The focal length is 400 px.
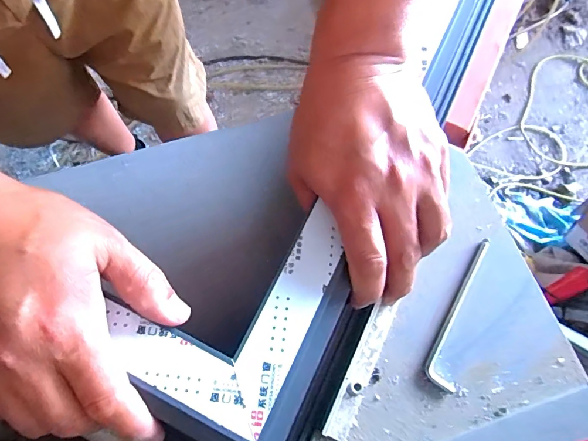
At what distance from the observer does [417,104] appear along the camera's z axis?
277mm

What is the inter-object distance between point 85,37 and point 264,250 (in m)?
0.40

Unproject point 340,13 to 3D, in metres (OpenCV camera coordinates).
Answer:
(0.029, -0.130, 0.253)

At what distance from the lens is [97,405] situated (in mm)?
207

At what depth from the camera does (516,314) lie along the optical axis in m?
0.33

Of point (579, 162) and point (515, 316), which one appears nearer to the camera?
point (515, 316)

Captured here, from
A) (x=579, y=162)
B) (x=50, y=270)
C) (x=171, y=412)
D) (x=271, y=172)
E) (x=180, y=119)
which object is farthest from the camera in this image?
(x=579, y=162)

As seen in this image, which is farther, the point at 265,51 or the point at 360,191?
the point at 265,51

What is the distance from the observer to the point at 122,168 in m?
0.34

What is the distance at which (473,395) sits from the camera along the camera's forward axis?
306 millimetres

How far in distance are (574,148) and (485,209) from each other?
1227 millimetres

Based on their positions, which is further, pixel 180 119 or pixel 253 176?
pixel 180 119

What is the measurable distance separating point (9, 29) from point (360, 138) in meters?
0.48

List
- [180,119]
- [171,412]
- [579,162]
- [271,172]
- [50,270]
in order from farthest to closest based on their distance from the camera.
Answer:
[579,162] > [180,119] > [271,172] > [171,412] > [50,270]

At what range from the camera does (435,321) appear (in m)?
0.32

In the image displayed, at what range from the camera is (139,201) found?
34.3 cm

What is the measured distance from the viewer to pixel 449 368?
310 mm

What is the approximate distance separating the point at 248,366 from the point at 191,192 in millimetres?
162

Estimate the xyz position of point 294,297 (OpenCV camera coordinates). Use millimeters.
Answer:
(0, 50, 256)

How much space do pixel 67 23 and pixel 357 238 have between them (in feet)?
1.60

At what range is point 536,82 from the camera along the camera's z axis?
4.587ft

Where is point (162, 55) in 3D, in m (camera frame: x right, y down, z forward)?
(-0.202, -0.253, 0.598)

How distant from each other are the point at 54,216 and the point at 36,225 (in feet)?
0.04
